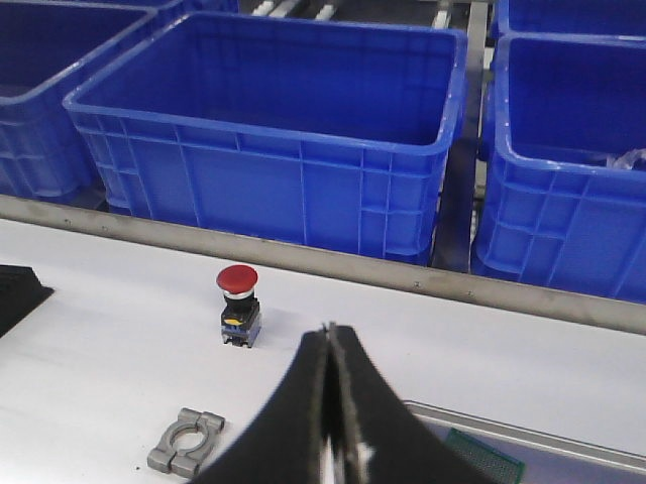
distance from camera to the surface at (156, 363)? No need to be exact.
Roughly 48 cm.
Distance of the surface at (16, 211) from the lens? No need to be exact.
Roughly 68 cm.
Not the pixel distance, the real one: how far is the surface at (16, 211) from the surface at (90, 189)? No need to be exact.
Roughly 10 cm.
